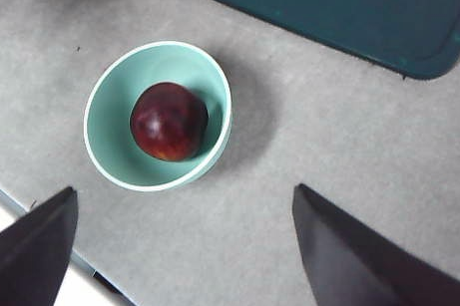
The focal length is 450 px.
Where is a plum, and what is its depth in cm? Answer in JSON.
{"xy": [169, 121], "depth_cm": 33.1}
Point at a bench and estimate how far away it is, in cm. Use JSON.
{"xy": [335, 153], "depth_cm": 33.6}
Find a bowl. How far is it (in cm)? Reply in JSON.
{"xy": [107, 145], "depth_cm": 36.8}
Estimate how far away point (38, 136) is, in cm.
43.5
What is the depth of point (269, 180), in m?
0.345
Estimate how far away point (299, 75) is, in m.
0.369
